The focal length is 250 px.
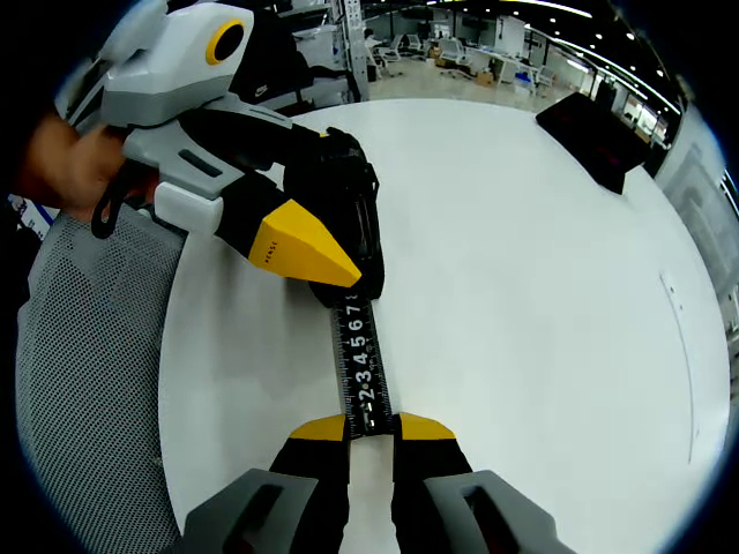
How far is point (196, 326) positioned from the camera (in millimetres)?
165

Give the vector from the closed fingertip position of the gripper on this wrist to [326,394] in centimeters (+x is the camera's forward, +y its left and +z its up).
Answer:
(1.1, 3.2, 0.1)

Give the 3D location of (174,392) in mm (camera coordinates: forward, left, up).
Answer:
(137, 159, -80)

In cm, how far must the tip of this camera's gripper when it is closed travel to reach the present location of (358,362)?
3.2

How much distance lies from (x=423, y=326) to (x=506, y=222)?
125 mm

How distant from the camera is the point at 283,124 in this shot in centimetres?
13.8

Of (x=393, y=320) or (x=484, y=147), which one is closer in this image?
(x=393, y=320)

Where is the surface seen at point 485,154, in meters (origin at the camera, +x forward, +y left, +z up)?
(0.237, -0.135, 0.168)

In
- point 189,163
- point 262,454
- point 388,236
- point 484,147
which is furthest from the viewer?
point 484,147

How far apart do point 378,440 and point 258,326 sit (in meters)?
0.112

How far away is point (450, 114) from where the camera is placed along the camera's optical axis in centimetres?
29.4

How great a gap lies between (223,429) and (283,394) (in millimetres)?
56

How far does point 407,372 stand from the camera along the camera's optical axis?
0.457 feet

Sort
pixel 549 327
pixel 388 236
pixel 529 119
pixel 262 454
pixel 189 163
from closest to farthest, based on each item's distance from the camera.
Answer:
pixel 189 163
pixel 262 454
pixel 549 327
pixel 388 236
pixel 529 119

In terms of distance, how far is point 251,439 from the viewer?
0.405 feet

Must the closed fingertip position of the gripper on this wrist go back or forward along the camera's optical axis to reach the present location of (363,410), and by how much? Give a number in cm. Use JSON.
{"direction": "back", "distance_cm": 1.9}

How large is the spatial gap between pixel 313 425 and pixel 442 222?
0.566 feet

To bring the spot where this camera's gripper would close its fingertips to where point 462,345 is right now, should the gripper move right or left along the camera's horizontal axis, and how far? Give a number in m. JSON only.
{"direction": "right", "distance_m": 0.052}

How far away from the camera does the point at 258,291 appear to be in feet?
0.573

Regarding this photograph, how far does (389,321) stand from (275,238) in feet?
0.289

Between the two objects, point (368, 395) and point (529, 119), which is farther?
point (529, 119)

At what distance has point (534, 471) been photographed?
99 millimetres

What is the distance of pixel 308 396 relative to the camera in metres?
0.136

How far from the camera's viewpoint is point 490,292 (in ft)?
0.520

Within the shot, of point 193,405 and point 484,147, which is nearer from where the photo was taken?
point 193,405

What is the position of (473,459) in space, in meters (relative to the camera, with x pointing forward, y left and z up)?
(0.110, -0.059, -0.097)

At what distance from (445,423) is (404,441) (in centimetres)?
5.7
